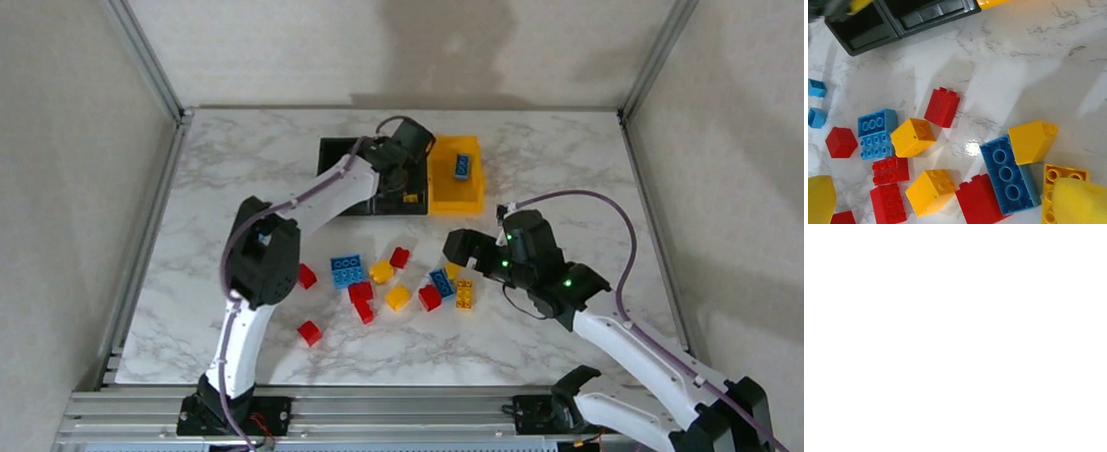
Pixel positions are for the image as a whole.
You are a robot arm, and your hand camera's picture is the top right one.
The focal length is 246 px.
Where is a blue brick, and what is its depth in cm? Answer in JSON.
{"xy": [1005, 176], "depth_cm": 21.9}
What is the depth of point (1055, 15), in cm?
23.7
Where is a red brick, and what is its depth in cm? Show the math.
Location: (979, 204)
Opposite edges: (962, 210), (995, 194)
Apparent span = sqrt((995 - 962)**2 + (210 - 194)**2) = 37 px
True span ~ 3.4 cm
Distance from the camera = focal length * true span / apparent span = 246 * 3.4 / 37 = 22.6 cm
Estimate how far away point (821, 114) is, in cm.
46.4
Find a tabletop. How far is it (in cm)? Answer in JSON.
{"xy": [1092, 50], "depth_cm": 21.2}
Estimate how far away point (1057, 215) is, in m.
0.090
